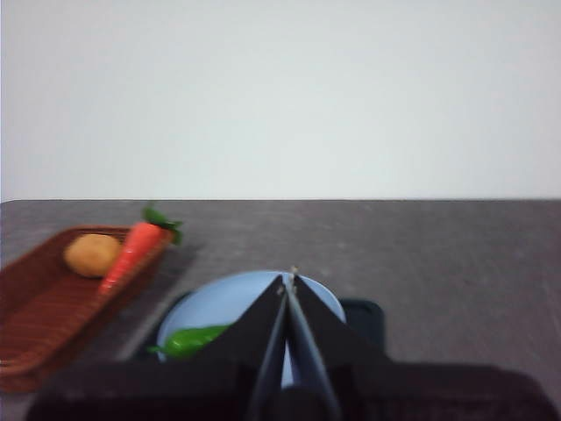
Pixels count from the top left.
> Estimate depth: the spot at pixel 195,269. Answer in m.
It's roughly 0.593m from the lens.
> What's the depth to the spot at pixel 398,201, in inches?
Its depth is about 29.3in.
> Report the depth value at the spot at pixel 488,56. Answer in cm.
The depth is 61.5cm.
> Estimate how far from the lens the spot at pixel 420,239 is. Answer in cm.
It's 60.9cm away.
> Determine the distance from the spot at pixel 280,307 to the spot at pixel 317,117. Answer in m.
Looks like 0.639m.
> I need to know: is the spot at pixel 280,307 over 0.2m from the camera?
No
